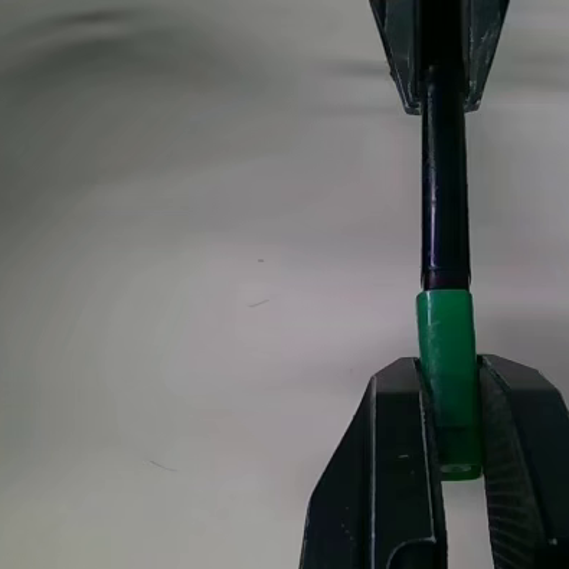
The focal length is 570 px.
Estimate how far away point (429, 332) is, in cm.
9.7
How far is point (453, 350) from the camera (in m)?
0.095
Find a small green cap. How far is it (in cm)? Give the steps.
Position in the image: (445, 368)
Opposite edges: (444, 290), (454, 480)
Size in the image = sqrt((454 - 444)^2 + (480 - 290)^2) = 190 px
Actual size: about 3.2 cm
Depth = focal length * actual size / size in the image = 570 * 3.2 / 190 = 9.6 cm
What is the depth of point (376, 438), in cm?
7.1
